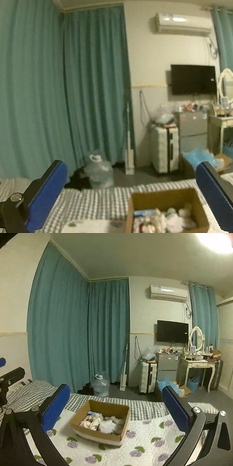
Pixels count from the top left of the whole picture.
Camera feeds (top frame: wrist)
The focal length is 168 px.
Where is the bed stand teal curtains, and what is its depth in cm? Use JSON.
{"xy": [77, 96], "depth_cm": 224.8}
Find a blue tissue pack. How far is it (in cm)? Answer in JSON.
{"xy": [145, 213], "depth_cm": 45.9}
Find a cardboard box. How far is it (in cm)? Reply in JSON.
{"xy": [196, 232], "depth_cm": 30.5}
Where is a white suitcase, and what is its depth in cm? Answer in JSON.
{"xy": [164, 149], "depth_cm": 194.3}
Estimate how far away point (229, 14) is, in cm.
212.6
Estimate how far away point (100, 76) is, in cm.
226.3
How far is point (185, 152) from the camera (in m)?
1.969
